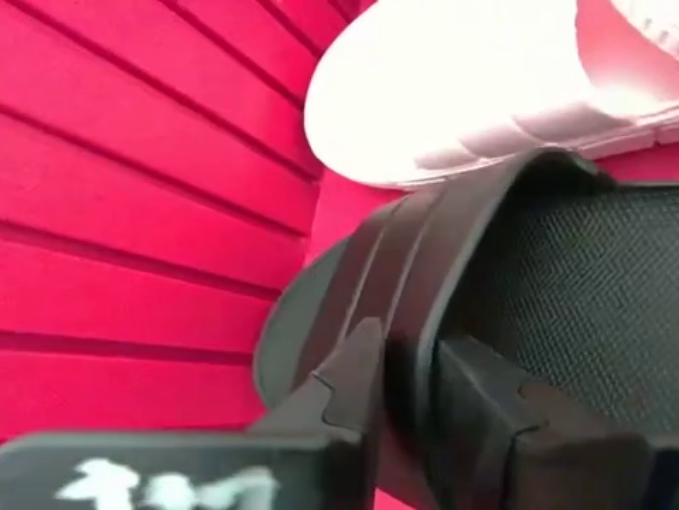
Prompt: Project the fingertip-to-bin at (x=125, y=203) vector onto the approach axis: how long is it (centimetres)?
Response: 6.8 cm

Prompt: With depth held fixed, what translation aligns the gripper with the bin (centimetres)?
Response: 9.7 cm to the left; 1.5 cm up

